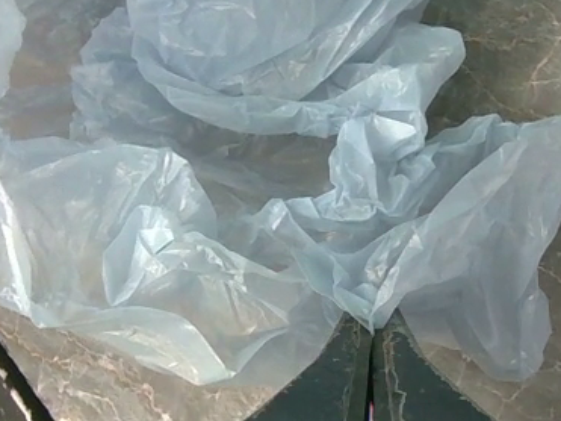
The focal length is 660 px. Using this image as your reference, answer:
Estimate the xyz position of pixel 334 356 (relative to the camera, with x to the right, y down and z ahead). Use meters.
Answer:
(0.009, 0.024, 0.107)

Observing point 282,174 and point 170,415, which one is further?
point 170,415

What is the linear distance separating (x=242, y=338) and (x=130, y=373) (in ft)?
0.415

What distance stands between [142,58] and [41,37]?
0.032 m

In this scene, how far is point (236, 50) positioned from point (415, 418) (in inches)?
4.40

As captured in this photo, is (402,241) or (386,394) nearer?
(386,394)

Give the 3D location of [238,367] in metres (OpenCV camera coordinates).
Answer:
(-0.008, 0.033, 0.139)

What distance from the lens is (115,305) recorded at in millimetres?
140

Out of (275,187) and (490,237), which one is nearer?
(490,237)

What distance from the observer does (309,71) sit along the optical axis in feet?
0.532

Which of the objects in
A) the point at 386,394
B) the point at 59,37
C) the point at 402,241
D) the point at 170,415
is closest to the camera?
the point at 386,394

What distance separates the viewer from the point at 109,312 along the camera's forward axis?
0.457 feet

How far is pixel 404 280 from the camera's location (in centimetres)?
12.4

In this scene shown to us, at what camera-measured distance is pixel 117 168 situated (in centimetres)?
14.2

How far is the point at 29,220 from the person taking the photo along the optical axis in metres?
0.143

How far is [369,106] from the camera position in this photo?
15.2cm

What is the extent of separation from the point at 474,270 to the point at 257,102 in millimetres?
68

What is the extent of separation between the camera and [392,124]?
14.4 cm

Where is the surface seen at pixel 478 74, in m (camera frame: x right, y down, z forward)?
(0.065, -0.044, 0.208)

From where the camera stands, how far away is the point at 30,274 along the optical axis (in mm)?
140

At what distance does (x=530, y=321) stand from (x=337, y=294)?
0.149ft

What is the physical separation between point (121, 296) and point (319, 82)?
0.068 metres

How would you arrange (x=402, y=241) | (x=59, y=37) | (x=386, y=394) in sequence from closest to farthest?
(x=386, y=394), (x=402, y=241), (x=59, y=37)
